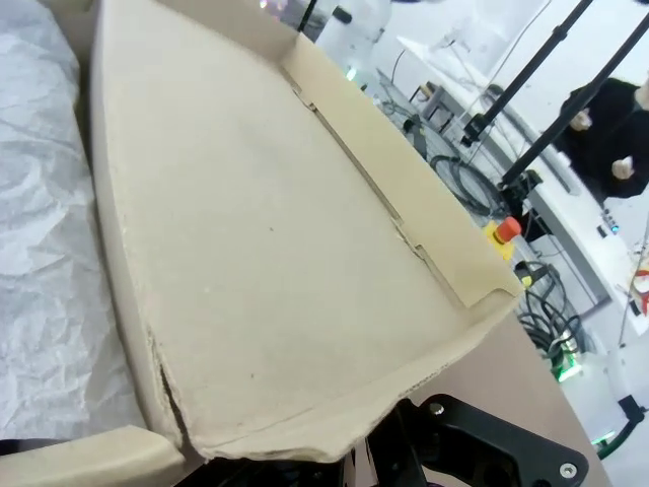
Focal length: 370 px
(1) Camera-to-point (631, 117) range? Answer in a sentence.
Solution: From where the picture was taken, point (631, 117) is about 117.2 centimetres away.
(2) Estimate depth: point (637, 290). Answer in a sentence.
Solution: Measured from the camera, point (637, 290) is 78.1 centimetres away.
(3) I want to know how far point (534, 381) is from the camera. Answer in a sentence.
Solution: Relative to the camera, point (534, 381) sits at a depth of 33.1 centimetres.
(4) Which one's further back, point (543, 219) or point (571, 149)? Answer in a sentence.
Solution: Checking point (543, 219) against point (571, 149), the farther from the camera turns out to be point (571, 149).
(5) Looking at this photo, what's the depth of point (54, 411)? Answer in a sentence.
Solution: Point (54, 411) has a depth from the camera of 7.6 centimetres.
(6) Can you tell how far point (577, 139) is from the camera? Answer in a sentence.
Solution: The camera is separated from point (577, 139) by 132.6 centimetres.
